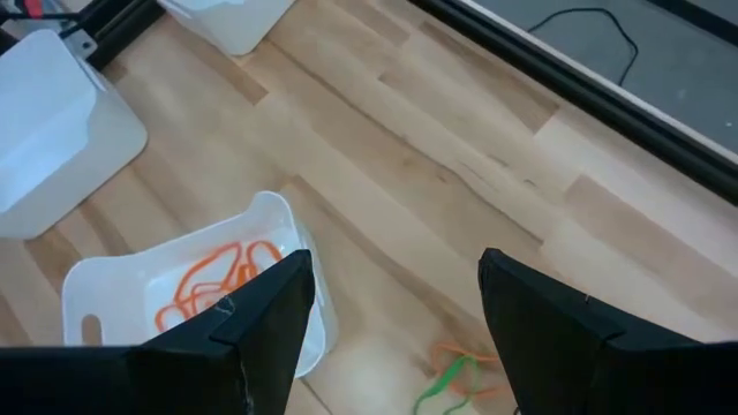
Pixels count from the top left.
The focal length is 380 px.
(1) can u tell if the white basket at column 119, row 287 is left or right of gripper
Solution: left
(2) From this vantage point, how far off is the white basket at column 119, row 287, in centimetres? A rough figure will do. Number only.
Solution: 34
